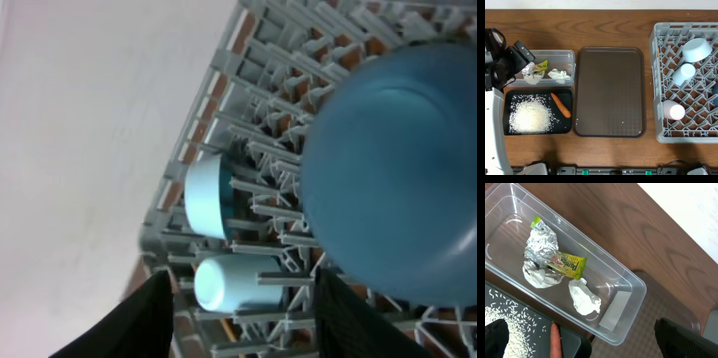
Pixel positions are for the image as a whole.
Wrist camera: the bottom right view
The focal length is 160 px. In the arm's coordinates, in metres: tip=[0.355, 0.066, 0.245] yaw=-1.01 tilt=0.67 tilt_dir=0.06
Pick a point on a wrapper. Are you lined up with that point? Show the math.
Wrapper: pixel (567, 264)
Where the gripper would land if lowered vertically: (536, 300)
Gap right in the image ≈ 0.054 m
Gap up in the image ≈ 0.073 m
Image right, in the arm's axes = (cos(yaw), sin(yaw)) = (cos(-1.01), sin(-1.01)) = (0.532, -0.847)
Image up, in the arm's axes = (-sin(yaw), cos(yaw)) = (0.847, 0.532)
Move = gap right × image right + gap up × image up = 0.054 × (0.532, -0.847) + 0.073 × (0.847, 0.532) = (0.091, -0.007) m
Goal = tip + move = (0.355, 0.066) + (0.091, -0.007) = (0.446, 0.059) m
Distance to move = √(0.091² + (-0.007)²) = 0.091 m
Lined up (within 0.02 m)? 0.091 ≥ 0.02, so no
